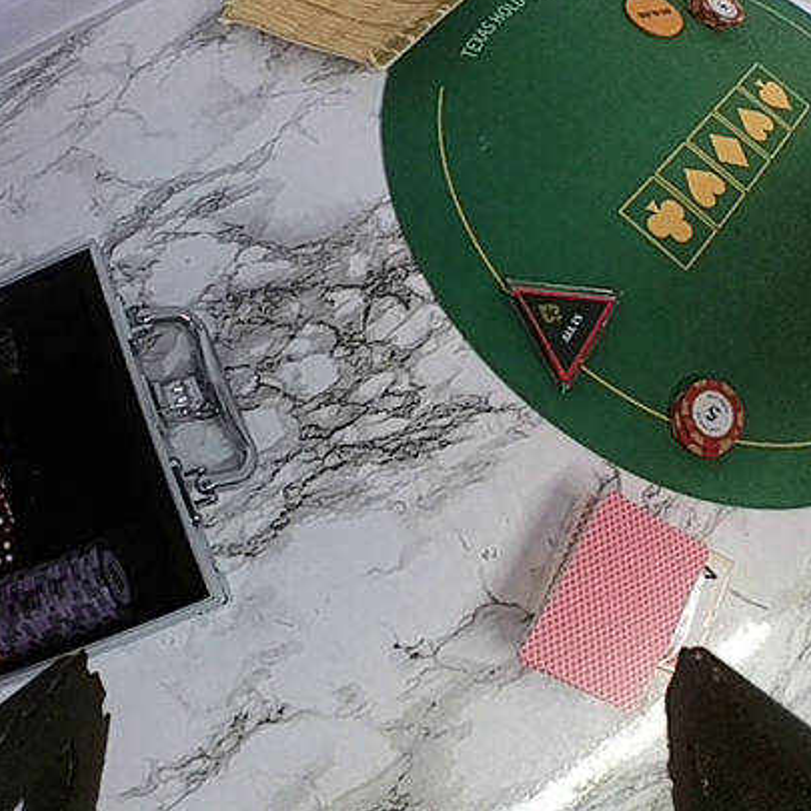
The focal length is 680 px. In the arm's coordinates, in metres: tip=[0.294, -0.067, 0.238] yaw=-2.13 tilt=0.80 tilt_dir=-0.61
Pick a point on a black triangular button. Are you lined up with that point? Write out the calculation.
Black triangular button: at (567, 321)
Spot straight below the gripper: (366, 631)
Error right in the picture ~ 0.113 m
Error up in the picture ~ 0.160 m
Picture right, in the arm's axes = (cos(yaw), sin(yaw)) = (cos(-2.13), sin(-2.13)) = (-0.531, -0.848)
Picture up, in the arm's axes = (-sin(yaw), cos(yaw)) = (0.848, -0.531)
Move = error right * picture right + error up * picture up = 0.113 * (-0.531, -0.848) + 0.160 * (0.848, -0.531) = (0.076, -0.181) m
Target = tip + move = (0.294, -0.067) + (0.076, -0.181) = (0.370, -0.248) m
Length of the move = sqrt(0.076**2 + (-0.181)**2) = 0.196 m
Lined up (within 0.02 m)? 0.196 >= 0.02, so no
